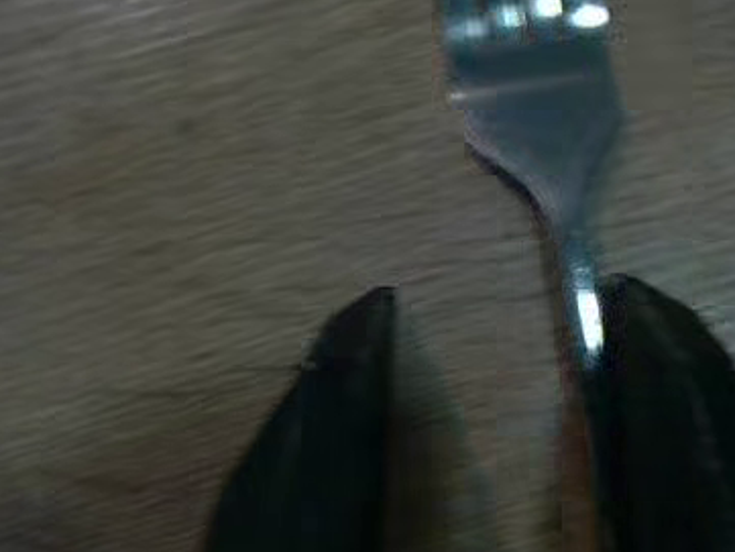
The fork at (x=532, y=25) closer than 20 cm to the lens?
yes
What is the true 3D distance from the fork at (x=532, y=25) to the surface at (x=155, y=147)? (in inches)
2.2 in
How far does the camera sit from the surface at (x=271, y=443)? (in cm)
8.1 cm
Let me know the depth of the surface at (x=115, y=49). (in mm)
122 mm
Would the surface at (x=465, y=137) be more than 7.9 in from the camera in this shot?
no
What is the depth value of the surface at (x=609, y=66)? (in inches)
4.4 in
